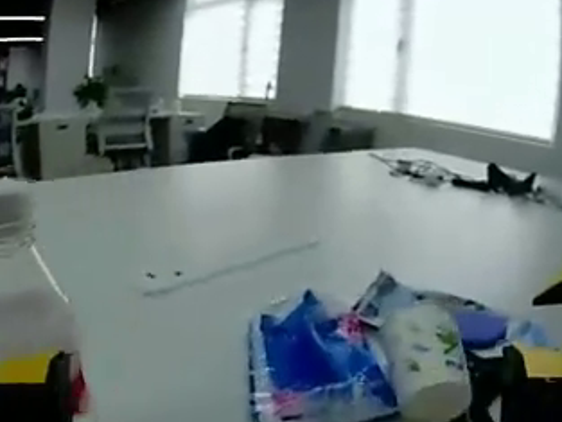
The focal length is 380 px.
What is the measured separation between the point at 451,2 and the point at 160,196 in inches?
96.26

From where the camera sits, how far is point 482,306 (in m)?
0.40

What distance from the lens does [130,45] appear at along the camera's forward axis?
525.9 centimetres

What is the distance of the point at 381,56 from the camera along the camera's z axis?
8.748ft

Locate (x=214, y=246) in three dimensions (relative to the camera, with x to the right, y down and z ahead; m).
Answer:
(-0.094, 0.052, 0.537)

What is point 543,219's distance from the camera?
2.614 feet

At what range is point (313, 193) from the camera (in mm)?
869

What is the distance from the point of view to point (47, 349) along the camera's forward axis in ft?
0.44

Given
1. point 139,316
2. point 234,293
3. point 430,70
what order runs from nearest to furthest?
1. point 139,316
2. point 234,293
3. point 430,70

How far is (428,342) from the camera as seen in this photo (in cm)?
24.7

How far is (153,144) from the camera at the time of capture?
3.33 meters

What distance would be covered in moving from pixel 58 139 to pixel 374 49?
2571 millimetres

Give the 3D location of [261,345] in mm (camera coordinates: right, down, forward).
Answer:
(-17, 116, 314)

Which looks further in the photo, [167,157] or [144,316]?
[167,157]

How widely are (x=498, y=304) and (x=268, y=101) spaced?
3.32 meters

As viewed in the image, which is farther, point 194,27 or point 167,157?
point 194,27

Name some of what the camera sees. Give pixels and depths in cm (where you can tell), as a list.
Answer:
- clear water bottle (18, 309)
- blue packet (318, 370): 26.1 cm
- thin white strip (219, 272): 46.4 cm
- white printed cup (424, 363): 23.3 cm

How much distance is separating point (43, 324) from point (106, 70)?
665.7 centimetres
